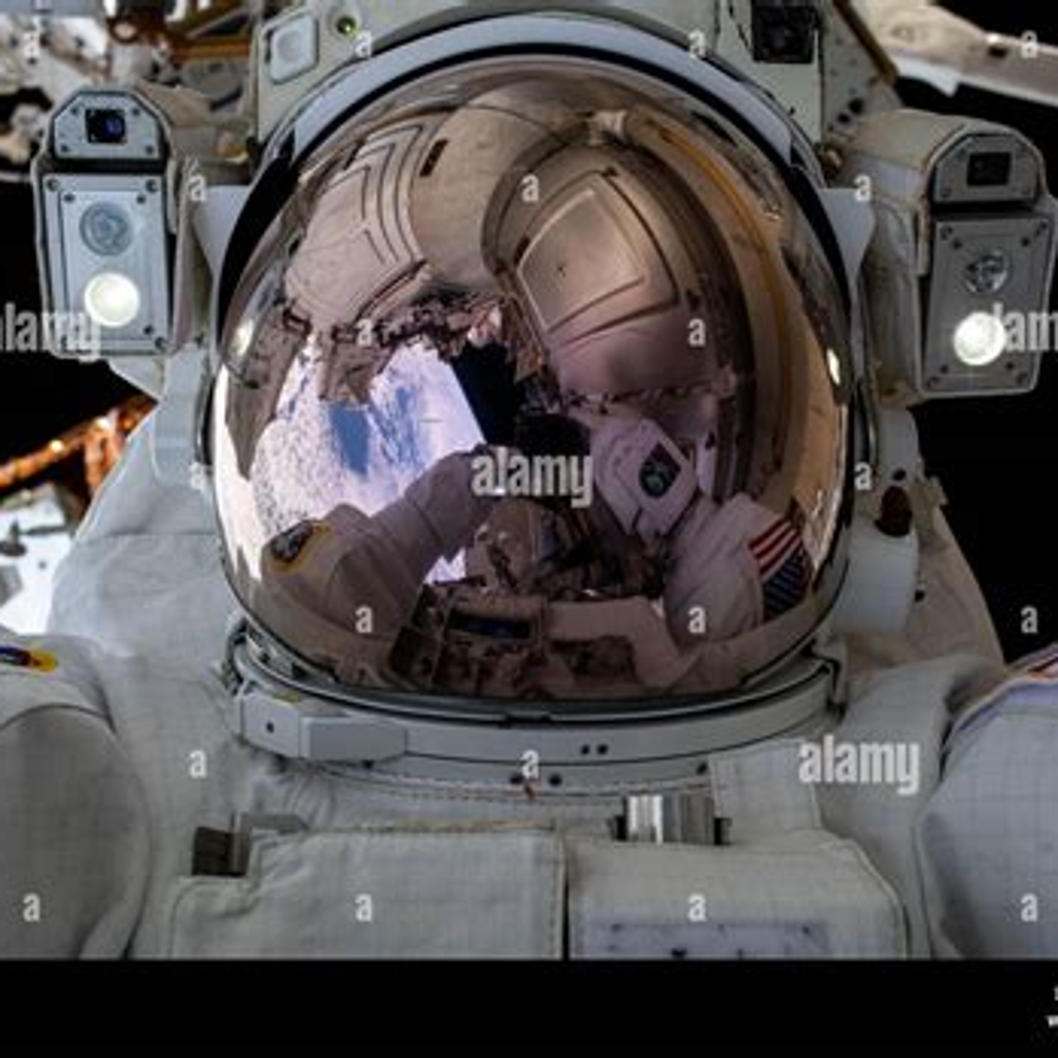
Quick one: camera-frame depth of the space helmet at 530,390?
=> 134.7 cm.
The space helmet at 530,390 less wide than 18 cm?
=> No.
